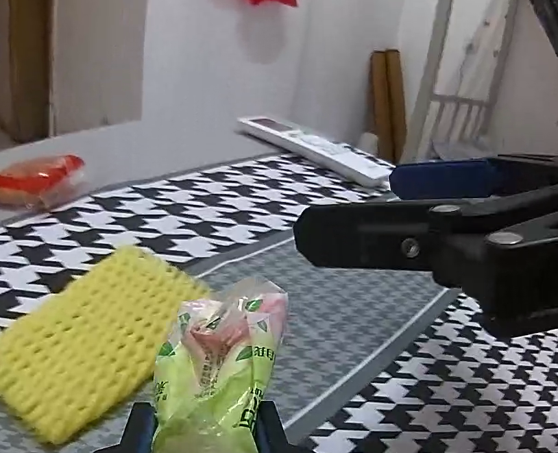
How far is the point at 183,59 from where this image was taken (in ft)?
4.390

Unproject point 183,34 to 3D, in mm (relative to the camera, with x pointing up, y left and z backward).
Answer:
(653, 286, -1287)

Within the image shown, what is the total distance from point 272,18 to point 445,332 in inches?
61.63

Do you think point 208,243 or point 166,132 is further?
point 166,132

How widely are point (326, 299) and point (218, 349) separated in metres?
0.143

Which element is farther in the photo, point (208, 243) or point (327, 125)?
point (327, 125)

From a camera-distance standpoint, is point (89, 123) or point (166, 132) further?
point (89, 123)

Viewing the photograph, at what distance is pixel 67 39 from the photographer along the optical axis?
156.0 centimetres

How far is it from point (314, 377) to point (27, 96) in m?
2.782

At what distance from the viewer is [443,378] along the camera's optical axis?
211 millimetres

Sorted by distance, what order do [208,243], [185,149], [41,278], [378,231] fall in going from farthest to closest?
[185,149] → [208,243] → [41,278] → [378,231]

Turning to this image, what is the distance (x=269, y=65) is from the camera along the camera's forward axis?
1.638 m

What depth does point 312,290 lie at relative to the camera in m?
0.257

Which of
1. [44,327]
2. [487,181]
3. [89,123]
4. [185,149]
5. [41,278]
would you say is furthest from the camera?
[89,123]

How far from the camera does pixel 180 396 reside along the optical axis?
0.108 metres

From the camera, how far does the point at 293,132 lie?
1.592ft

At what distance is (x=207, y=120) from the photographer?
1.753 feet

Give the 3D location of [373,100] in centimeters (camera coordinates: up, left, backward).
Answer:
(71.5, -54.5, -226.9)

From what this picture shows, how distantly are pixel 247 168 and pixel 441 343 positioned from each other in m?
0.248

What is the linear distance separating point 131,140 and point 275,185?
17.1cm

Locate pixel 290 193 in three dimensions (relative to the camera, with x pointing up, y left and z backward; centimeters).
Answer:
(2.9, -1.1, -37.6)

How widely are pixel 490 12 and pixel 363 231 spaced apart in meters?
2.385

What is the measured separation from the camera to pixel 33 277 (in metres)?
0.215
